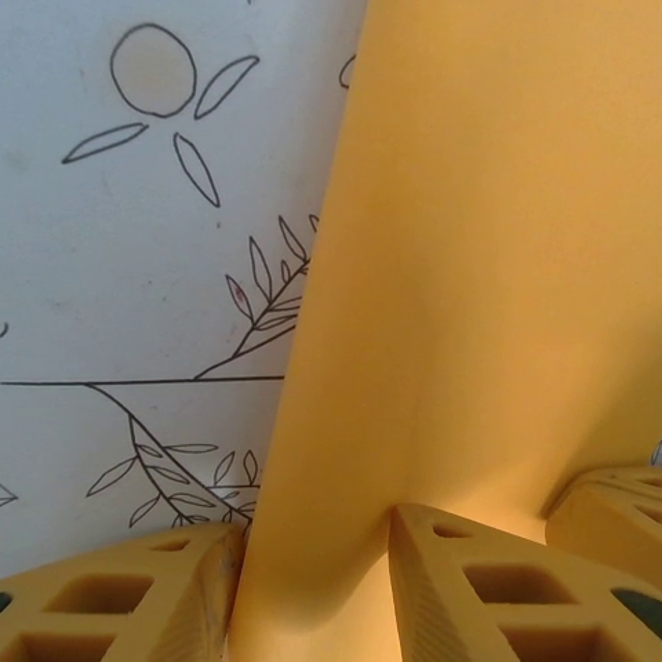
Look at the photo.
| vertical error from the gripper axis to the paper at column 94, row 178, wrist view | up: 6 centimeters |
| required lateral move for the paper at column 94, row 178 | left |
| the paper at column 94, row 178 depth estimate | 6 centimeters |
